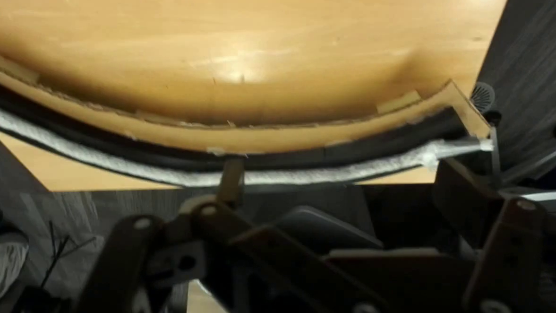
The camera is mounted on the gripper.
Please compute the straight-line distance between pixel (311, 263) and pixel (510, 253). Measure in cm.
Close to 5.0cm.
At what distance from the camera does pixel (510, 253) appear in cm?
Estimated at 8.6cm.
Which of the two, pixel (544, 217) or pixel (488, 270), is further from the camera?
Pixel (544, 217), it's more distant.
Along the viewing direction, how far away is pixel (452, 186) in cm?
Approximately 14.6cm.
Do you think pixel (525, 310) or pixel (234, 181) is closer to the camera?
Pixel (525, 310) is the nearer one.
please estimate depth for pixel (311, 263)
Measure in cm.
8.3cm.
